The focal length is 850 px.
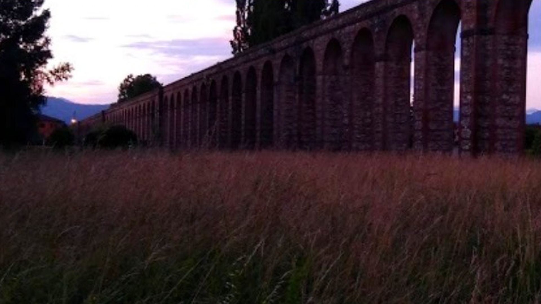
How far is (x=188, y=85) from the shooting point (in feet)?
167

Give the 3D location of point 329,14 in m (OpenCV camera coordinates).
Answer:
(2.97, -6.94, 43.00)

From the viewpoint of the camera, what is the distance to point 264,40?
44656mm

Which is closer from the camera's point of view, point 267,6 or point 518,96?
point 518,96

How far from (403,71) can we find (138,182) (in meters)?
18.5

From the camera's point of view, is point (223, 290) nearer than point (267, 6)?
Yes

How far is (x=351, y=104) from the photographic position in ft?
86.2

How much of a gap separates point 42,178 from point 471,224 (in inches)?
122

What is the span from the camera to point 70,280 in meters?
3.96

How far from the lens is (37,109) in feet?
90.5

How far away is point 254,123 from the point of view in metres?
38.6

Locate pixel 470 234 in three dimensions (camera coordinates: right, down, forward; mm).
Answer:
(1270, 520, 5391)

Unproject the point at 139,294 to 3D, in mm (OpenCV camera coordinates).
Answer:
(-611, 666, 3980)

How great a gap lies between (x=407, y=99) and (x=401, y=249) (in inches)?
783

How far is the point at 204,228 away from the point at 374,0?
64.8ft

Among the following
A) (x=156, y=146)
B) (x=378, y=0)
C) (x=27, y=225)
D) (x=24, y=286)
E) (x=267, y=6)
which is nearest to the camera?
(x=24, y=286)

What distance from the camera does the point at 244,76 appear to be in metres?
38.1

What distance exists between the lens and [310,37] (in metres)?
29.5

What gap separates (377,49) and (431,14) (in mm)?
3362

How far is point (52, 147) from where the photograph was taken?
9578mm

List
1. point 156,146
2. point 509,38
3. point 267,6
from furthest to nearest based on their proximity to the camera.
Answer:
1. point 267,6
2. point 509,38
3. point 156,146

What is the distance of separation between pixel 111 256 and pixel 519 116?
51.0 feet

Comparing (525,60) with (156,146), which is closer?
(156,146)
